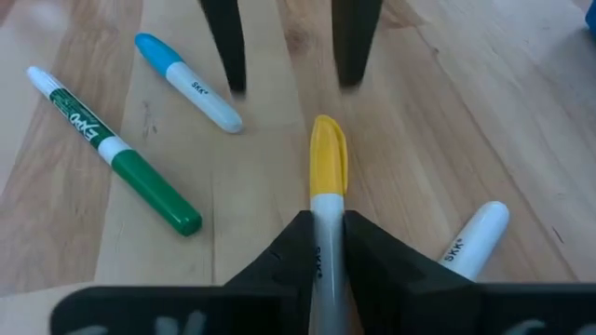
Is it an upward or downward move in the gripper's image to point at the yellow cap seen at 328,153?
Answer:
up
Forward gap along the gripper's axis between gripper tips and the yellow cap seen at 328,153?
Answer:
1.6 cm
